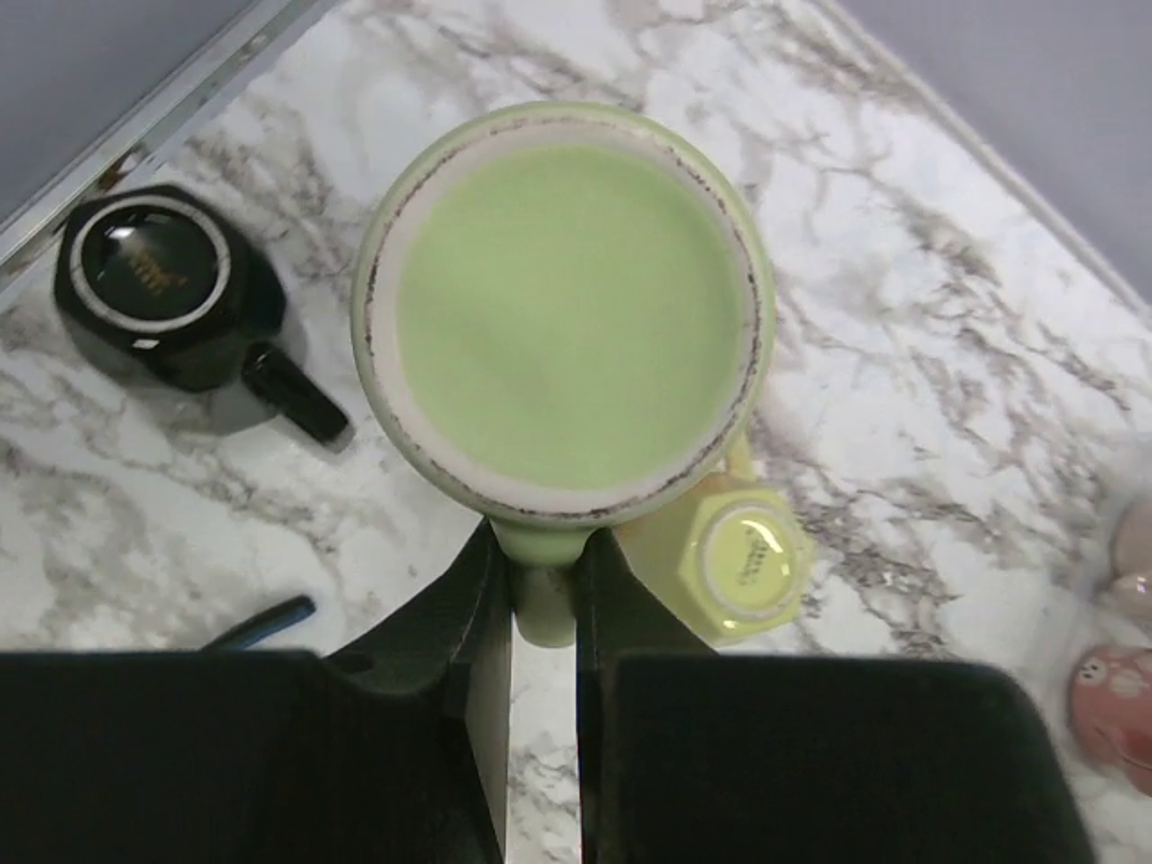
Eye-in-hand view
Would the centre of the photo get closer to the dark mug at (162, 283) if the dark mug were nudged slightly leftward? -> No.
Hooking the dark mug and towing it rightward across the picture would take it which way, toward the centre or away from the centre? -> Toward the centre.
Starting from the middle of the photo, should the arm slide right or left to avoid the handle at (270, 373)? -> Right.
